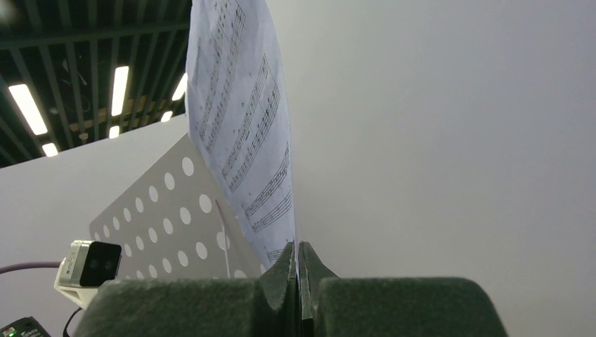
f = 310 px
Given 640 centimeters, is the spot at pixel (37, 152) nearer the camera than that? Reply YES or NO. YES
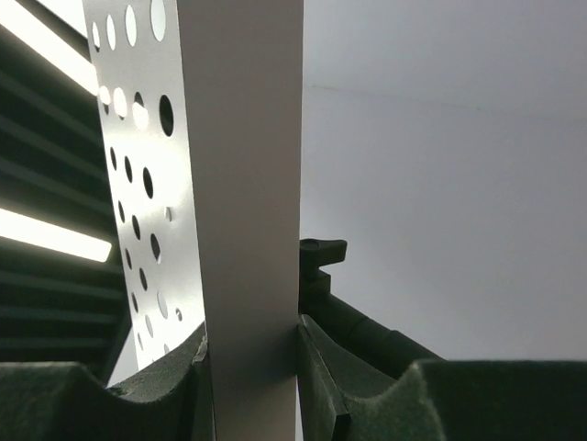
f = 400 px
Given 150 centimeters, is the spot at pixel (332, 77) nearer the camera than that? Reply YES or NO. YES
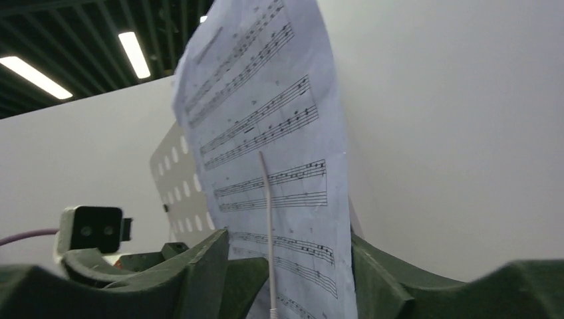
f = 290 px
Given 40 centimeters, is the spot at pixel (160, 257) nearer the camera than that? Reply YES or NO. YES
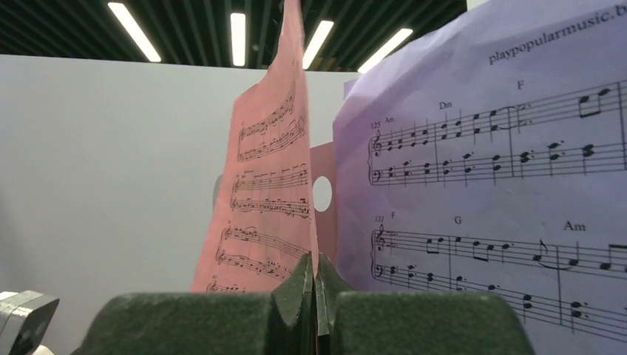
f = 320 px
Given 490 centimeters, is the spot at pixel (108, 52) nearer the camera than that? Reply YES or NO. YES
